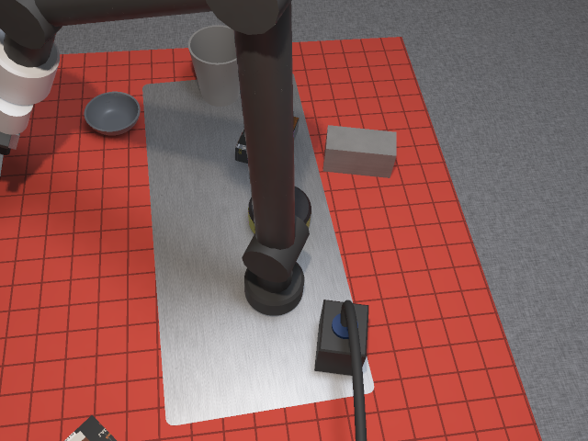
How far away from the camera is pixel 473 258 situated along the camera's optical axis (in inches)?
33.75

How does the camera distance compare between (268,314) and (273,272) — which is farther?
(268,314)

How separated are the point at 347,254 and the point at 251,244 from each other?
0.628 ft

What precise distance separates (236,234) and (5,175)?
1.121 feet

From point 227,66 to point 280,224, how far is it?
13.79 inches

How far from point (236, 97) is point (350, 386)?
48.5 cm

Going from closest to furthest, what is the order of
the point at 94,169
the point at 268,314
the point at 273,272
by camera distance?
the point at 273,272
the point at 268,314
the point at 94,169

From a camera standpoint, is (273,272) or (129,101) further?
(129,101)

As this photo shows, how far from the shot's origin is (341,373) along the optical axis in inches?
29.58

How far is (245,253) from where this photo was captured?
27.53 inches

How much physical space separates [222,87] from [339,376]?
46.0 centimetres

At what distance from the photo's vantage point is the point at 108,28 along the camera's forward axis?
213.2cm

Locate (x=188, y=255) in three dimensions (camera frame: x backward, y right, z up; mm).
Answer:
(-836, -139, -47)

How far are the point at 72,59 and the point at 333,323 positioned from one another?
2.097 ft

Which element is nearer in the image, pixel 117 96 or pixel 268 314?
pixel 268 314

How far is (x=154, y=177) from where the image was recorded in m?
0.905

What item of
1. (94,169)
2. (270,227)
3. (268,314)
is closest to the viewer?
(270,227)

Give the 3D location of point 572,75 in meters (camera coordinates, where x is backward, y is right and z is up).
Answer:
(-2.123, 0.935, 0.485)

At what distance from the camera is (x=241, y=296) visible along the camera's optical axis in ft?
2.647

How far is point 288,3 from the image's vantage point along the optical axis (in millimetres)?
438

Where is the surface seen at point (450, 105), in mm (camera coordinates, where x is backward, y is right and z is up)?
(-2015, 499, 367)

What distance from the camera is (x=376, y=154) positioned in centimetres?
88.7

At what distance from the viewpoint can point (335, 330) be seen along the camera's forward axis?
0.711 metres
